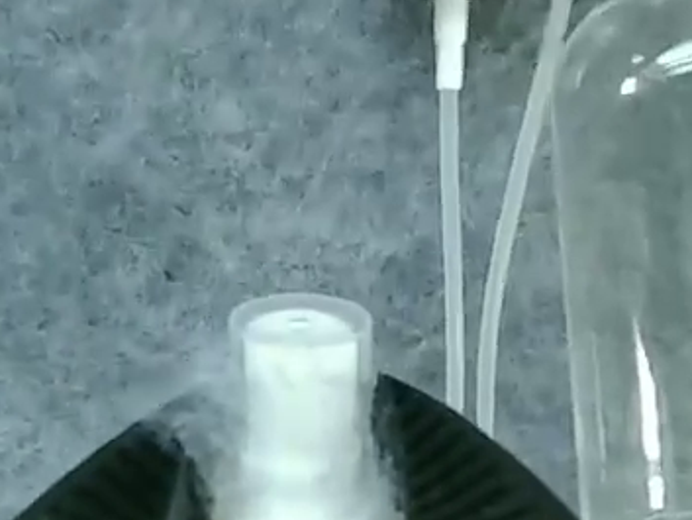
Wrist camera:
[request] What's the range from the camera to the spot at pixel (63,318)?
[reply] 16.8 cm.
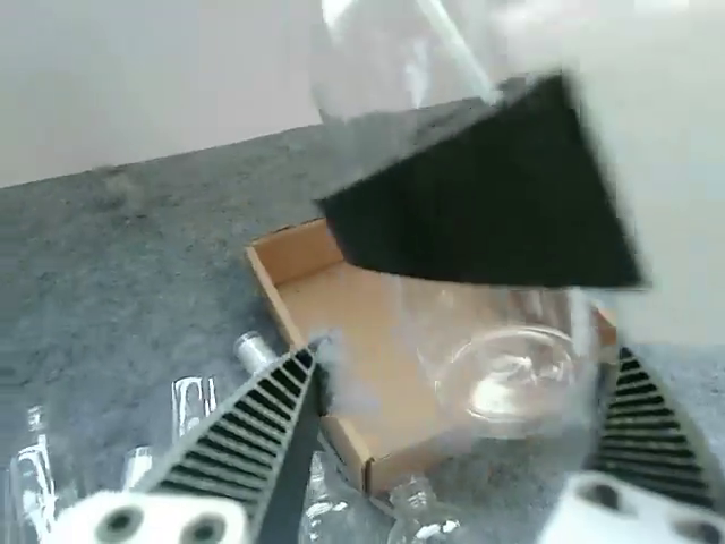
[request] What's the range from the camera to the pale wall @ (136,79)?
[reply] 39.6 cm.
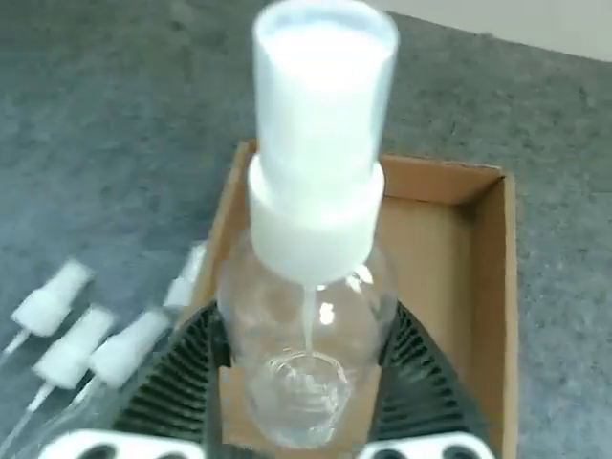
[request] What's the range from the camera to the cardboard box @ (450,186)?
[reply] 25.4 cm.
